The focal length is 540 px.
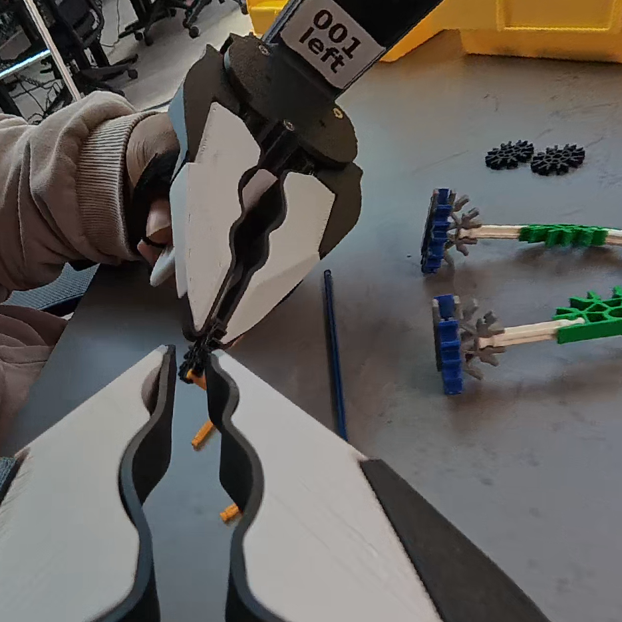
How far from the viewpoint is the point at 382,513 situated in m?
0.085

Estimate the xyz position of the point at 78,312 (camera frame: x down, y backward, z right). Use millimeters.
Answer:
(3, -364, -168)

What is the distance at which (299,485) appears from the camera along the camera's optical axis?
0.289 ft

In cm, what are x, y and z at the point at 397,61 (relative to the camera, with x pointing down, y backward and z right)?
(-19.4, -51.5, 5.9)

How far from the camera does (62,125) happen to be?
347mm

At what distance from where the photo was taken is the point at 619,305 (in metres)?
0.221

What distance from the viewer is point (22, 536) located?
6.8 cm

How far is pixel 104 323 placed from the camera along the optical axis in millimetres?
343

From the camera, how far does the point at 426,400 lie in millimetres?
229

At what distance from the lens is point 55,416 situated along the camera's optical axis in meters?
0.283

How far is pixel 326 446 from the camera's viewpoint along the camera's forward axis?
0.329ft
